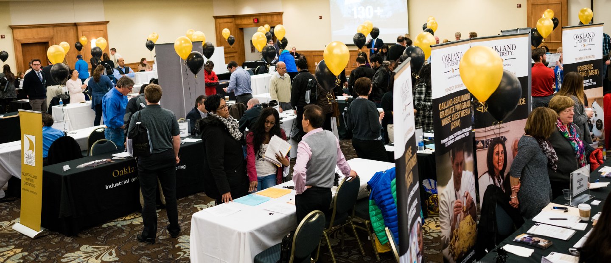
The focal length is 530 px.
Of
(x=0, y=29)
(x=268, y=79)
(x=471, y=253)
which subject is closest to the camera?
(x=471, y=253)

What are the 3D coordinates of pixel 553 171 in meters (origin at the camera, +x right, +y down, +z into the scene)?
(1.95, 0.32, 4.17)

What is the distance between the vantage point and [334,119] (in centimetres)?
771

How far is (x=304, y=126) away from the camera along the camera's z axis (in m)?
3.69

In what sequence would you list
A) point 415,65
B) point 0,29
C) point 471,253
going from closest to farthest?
point 471,253 < point 415,65 < point 0,29

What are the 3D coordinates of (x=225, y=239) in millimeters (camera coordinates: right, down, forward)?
(-542, 738, 3613)

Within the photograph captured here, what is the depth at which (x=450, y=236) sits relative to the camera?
3580 mm

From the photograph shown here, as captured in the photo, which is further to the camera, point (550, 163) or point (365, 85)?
point (365, 85)

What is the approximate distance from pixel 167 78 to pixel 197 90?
0.49m

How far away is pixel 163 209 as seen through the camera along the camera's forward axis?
5.81 m

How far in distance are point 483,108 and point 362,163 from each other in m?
1.50

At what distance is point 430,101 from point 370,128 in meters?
1.00

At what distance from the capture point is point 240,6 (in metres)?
20.7

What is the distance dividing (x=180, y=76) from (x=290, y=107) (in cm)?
197

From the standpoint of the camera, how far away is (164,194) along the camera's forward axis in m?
4.82

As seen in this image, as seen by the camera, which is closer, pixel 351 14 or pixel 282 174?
pixel 282 174

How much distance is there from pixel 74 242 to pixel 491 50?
4038mm

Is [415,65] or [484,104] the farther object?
[415,65]

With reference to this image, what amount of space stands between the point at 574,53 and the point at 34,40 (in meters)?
15.4

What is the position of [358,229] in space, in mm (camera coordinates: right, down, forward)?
(490, 901, 4887)

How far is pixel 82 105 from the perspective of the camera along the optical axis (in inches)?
370

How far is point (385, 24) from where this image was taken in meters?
16.5

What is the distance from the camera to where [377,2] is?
654 inches
